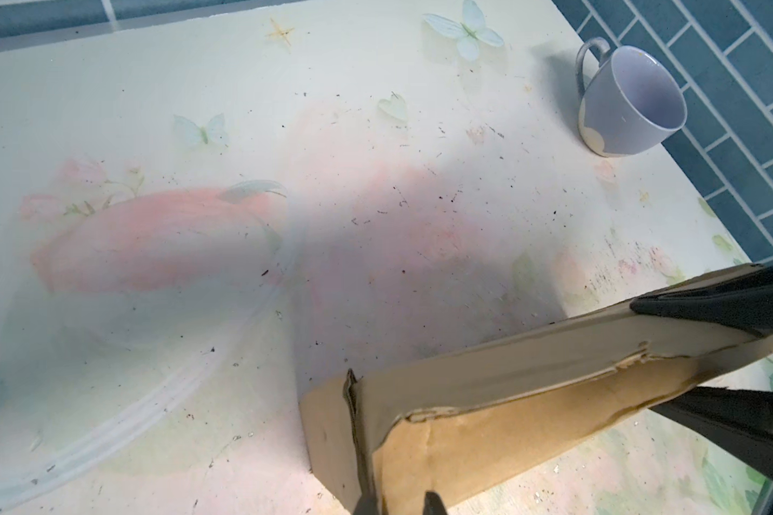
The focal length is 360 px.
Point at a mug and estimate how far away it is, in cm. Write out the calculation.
Location: (613, 124)
Opposite edges: (582, 97), (682, 93)
Size in pixels = sqrt((682 - 582)**2 + (97 - 93)**2) = 100 px
Physical size ~ 12.4 cm
Depth = focal length * physical size / size in pixels = 360 * 12.4 / 100 = 44.6 cm
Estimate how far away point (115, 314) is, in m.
0.257
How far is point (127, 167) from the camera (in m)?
0.292
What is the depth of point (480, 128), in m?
0.438
